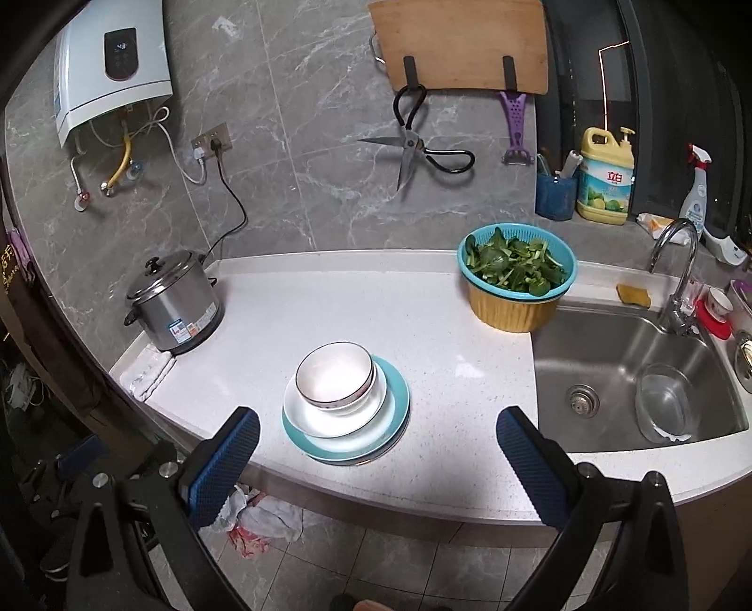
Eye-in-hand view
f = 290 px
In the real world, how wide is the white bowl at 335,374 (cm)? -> It's about 11.2cm across.
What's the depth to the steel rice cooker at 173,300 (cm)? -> It's roughly 58.5cm from the lens.
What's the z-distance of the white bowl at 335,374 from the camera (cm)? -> 40.5cm, roughly.
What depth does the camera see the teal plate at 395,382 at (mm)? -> 469mm.
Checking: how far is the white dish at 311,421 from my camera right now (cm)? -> It's 38.8cm away.
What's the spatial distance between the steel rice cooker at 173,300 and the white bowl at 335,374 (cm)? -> roughly 49.2cm
